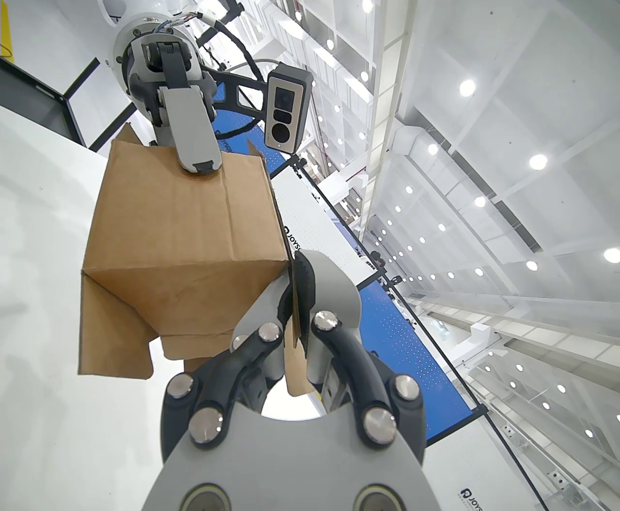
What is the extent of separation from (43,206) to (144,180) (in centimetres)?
32.7

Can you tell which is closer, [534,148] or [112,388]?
[112,388]

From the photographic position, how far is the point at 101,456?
0.680 feet

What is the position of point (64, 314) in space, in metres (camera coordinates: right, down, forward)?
(-0.268, 0.066, 0.255)

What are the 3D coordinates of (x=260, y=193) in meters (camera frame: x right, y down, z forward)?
(-0.024, -0.036, 0.136)

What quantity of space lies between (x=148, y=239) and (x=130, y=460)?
26.6 centimetres

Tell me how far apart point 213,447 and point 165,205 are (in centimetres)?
10.6

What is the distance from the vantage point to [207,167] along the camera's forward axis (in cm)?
13.1

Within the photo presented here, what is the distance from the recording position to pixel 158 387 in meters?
0.305

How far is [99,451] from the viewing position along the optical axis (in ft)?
0.684

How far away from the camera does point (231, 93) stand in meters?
0.212

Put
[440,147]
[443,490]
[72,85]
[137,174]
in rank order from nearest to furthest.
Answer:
[137,174]
[72,85]
[443,490]
[440,147]

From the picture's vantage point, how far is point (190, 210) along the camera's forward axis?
0.392ft

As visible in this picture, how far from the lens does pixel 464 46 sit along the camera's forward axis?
8.582 ft

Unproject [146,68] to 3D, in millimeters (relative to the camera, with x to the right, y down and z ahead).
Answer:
(-103, -126, 146)

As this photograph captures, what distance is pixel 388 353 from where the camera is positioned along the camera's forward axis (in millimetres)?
1914

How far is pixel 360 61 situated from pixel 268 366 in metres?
5.375

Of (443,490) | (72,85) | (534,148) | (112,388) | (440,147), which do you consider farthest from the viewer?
(440,147)

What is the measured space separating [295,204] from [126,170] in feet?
6.332

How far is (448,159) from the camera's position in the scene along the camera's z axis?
3.973 m

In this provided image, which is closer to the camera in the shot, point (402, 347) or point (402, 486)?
point (402, 486)

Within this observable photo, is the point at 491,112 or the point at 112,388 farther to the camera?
the point at 491,112

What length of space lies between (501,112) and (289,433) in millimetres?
4248
